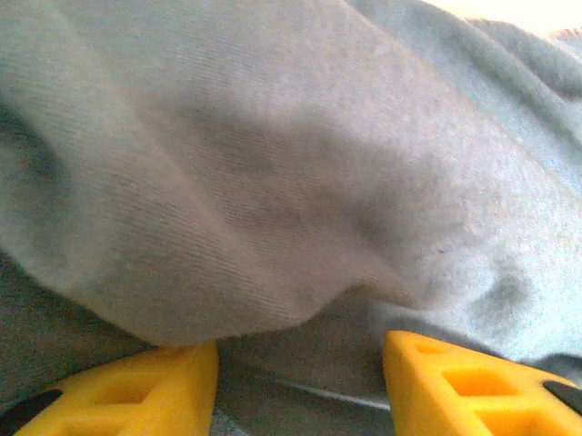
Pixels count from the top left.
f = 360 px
<question>How far to the left or right of where the gripper is pointing is the grey cloth at column 292, row 167? Measure in inches.</question>
<answer>0.1 inches to the left</answer>
<question>The grey cloth at column 292, row 167: how far above or below the gripper axis, as the wrist camera sees it? Measure in inches.</question>
<answer>1.8 inches up</answer>
<question>how far in front of the tool tip is the grey cloth at column 292, row 167, along the approach
Measure in inches.</question>
<answer>0.5 inches</answer>
